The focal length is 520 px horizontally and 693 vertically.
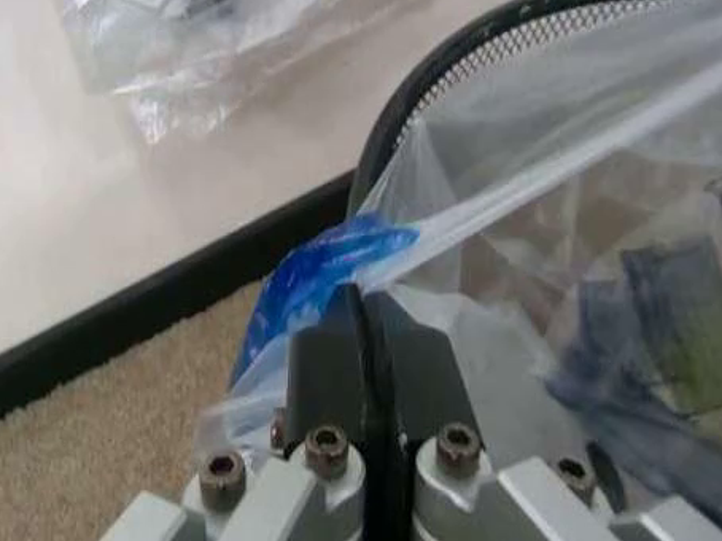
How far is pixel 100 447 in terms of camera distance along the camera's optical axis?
40.8 cm

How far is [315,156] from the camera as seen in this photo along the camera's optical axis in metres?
0.469

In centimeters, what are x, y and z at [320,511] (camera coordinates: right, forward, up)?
(-0.7, 8.1, -2.9)

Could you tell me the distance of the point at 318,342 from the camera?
115mm

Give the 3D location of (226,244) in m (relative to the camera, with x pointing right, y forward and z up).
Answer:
(-0.122, 0.460, 0.018)

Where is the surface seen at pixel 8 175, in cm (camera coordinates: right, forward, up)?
(-24.4, 33.8, 5.0)

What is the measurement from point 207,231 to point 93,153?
0.111 metres

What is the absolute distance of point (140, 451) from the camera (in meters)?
0.407

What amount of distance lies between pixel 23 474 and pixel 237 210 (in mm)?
246

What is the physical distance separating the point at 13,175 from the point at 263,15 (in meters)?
0.198

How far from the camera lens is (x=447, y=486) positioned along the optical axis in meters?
0.087

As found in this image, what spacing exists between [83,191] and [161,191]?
58mm

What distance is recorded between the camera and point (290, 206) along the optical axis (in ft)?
1.574

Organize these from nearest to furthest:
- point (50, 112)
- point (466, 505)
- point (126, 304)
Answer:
point (466, 505) < point (50, 112) < point (126, 304)

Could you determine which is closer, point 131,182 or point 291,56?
point 291,56

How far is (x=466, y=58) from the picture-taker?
21.6 centimetres

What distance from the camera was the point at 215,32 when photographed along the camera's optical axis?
0.287m

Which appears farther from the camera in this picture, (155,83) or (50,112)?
(50,112)

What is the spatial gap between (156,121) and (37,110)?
10.6 centimetres

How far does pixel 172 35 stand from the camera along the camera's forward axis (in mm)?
274

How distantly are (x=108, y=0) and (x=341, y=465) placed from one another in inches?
9.40

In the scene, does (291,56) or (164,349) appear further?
(164,349)

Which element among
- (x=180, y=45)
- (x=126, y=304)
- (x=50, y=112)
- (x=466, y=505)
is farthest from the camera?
(x=126, y=304)
